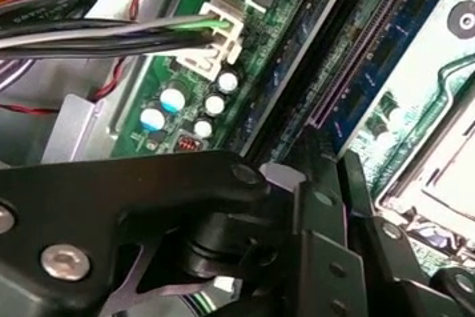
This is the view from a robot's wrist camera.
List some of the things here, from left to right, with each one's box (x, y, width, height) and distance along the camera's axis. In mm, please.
- cylindrical capacitor: [140, 107, 26, 25], 170 mm
- cylindrical capacitor: [160, 84, 26, 31], 166 mm
- cylindrical capacitor: [193, 119, 20, 21], 168 mm
- cylindrical capacitor: [204, 95, 22, 22], 164 mm
- cylindrical capacitor: [216, 69, 25, 26], 160 mm

